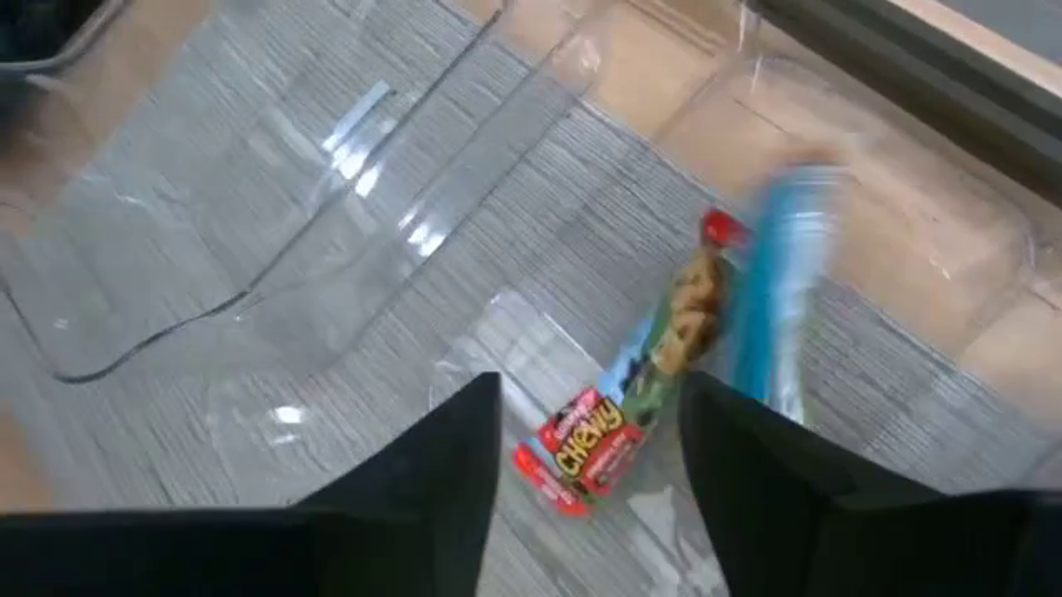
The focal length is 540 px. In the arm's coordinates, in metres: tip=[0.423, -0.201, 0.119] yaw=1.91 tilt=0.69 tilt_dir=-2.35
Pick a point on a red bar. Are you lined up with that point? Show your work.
Red bar: pixel (623, 407)
Spot straight below the gripper: (659, 415)
Offset right in the image ≈ -0.013 m
Offset up in the image ≈ 0.002 m
Image right, in the arm's axes = (cos(yaw), sin(yaw)) = (cos(1.91), sin(1.91)) = (-0.333, 0.943)
Image up, in the arm's axes = (-sin(yaw), cos(yaw)) = (-0.943, -0.333)
Move = offset right · image right + offset up · image up = -0.013 · (-0.333, 0.943) + 0.002 · (-0.943, -0.333) = (0.002, -0.013) m
Goal = tip + move = (0.423, -0.201) + (0.002, -0.013) = (0.425, -0.214) m
Length of the move = √(0.002² + (-0.013)²) = 0.013 m
Lined up (within 0.02 m)? 0.013 < 0.02, so yes
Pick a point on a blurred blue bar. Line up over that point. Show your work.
Blurred blue bar: pixel (779, 299)
Spot straight below the gripper: (659, 415)
Offset right in the image ≈ 0.048 m
Offset up in the image ≈ 0.043 m
Image right, in the arm's axes = (cos(yaw), sin(yaw)) = (cos(1.91), sin(1.91)) = (-0.333, 0.943)
Image up, in the arm's axes = (-sin(yaw), cos(yaw)) = (-0.943, -0.333)
Move = offset right · image right + offset up · image up = 0.048 · (-0.333, 0.943) + 0.043 · (-0.943, -0.333) = (-0.057, 0.031) m
Goal = tip + move = (0.423, -0.201) + (-0.057, 0.031) = (0.366, -0.170) m
Length of the move = √((-0.057)² + 0.031²) = 0.065 m
Lined up to begin with (within 0.02 m)? 0.065 ≥ 0.02, so no
